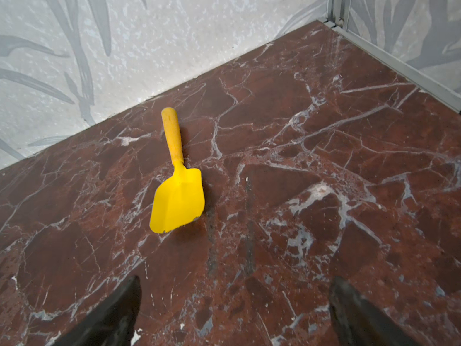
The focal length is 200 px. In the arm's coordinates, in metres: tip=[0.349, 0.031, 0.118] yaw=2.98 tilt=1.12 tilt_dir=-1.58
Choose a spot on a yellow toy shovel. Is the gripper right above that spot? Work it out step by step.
Yellow toy shovel: at (178, 205)
Going straight down, the gripper lands at: (267, 304)
Gap right in the image ~ -0.096 m
Gap up in the image ~ 0.098 m
Image right, in the arm's axes = (cos(yaw), sin(yaw)) = (cos(2.98), sin(2.98)) = (-0.987, 0.161)
Image up, in the arm's axes = (-sin(yaw), cos(yaw)) = (-0.161, -0.987)
Move = gap right * image right + gap up * image up = -0.096 * (-0.987, 0.161) + 0.098 * (-0.161, -0.987) = (0.079, -0.112) m
Target = tip + move = (0.349, 0.031) + (0.079, -0.112) = (0.428, -0.081) m
Distance to move = sqrt(0.079**2 + (-0.112)**2) = 0.137 m
Lined up (within 0.02 m)? 0.137 >= 0.02, so no
